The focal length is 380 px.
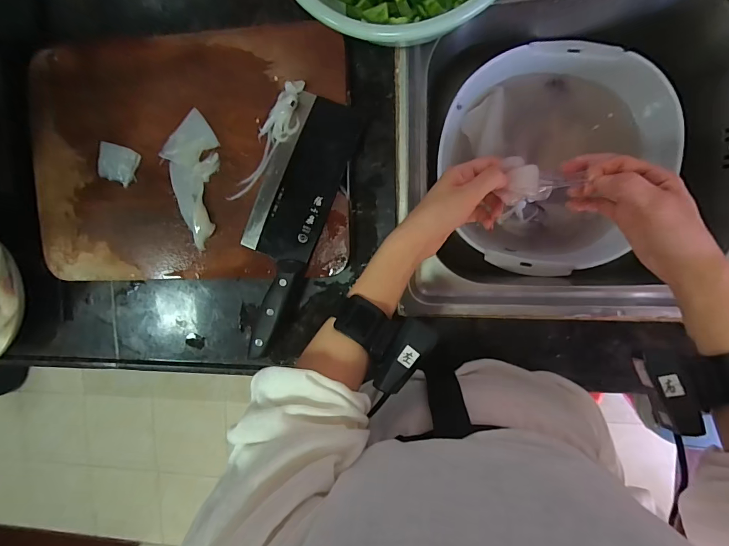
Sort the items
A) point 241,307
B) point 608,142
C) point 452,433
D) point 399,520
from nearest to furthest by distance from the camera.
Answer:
point 399,520
point 452,433
point 241,307
point 608,142

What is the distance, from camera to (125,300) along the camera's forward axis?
1.621 feet

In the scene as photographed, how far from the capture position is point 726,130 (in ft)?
1.422

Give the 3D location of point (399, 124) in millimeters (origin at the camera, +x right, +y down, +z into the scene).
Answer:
(39, -170, 433)

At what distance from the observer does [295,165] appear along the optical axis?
415 mm

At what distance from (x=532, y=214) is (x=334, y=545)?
19.26 inches

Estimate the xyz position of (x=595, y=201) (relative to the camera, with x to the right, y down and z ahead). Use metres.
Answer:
(0.226, -0.069, 0.370)

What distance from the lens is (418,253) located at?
351 mm

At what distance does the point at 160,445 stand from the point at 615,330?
1.407m

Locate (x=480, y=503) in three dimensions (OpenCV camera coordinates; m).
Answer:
(0.066, 0.131, 0.215)

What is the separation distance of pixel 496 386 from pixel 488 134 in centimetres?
36.7

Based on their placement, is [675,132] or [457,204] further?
[675,132]

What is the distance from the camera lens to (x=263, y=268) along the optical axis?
431 mm

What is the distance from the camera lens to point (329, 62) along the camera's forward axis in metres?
0.408

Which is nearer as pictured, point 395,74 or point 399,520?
point 399,520

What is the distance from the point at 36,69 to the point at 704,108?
0.795 metres

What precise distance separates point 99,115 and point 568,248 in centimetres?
64.2

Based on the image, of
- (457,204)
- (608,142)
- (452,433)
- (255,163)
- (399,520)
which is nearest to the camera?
(399,520)

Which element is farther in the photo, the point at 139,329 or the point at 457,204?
the point at 139,329

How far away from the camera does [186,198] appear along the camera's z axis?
1.422ft

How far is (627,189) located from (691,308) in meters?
0.110

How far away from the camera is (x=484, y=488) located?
0.227 m

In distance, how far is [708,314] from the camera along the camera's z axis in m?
0.299
